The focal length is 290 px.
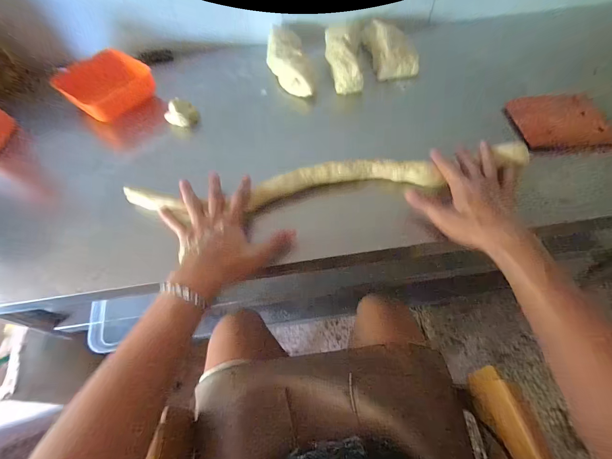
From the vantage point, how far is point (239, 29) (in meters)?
0.71

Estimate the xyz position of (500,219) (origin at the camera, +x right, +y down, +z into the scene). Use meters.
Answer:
(0.240, -0.013, 0.358)

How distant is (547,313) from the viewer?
1.027 ft

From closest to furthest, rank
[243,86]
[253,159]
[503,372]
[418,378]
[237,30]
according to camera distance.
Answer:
[418,378] → [253,159] → [243,86] → [237,30] → [503,372]

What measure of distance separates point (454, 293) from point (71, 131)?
1.35 meters

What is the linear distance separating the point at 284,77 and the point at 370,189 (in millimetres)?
323

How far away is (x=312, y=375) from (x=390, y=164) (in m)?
0.36

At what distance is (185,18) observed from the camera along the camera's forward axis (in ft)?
2.20

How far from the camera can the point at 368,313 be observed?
62.1 cm

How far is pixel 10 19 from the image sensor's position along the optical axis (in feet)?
2.13

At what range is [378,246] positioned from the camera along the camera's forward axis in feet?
1.50

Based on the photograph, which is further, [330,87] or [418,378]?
[330,87]

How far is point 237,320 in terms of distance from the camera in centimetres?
60.1

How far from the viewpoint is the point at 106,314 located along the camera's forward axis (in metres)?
0.74

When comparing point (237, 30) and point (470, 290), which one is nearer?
point (237, 30)

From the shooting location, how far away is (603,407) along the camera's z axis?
271mm

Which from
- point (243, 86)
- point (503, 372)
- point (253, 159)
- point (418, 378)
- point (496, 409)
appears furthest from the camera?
point (503, 372)

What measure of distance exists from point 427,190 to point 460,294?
2.707 feet

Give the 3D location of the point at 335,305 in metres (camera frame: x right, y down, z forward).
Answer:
(0.102, 0.266, 1.017)

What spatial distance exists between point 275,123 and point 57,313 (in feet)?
2.22

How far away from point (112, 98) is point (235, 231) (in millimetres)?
432

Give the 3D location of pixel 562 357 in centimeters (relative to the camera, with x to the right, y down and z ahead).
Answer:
(26.5, 13.3, 30.0)

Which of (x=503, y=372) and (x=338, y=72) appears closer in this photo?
(x=338, y=72)
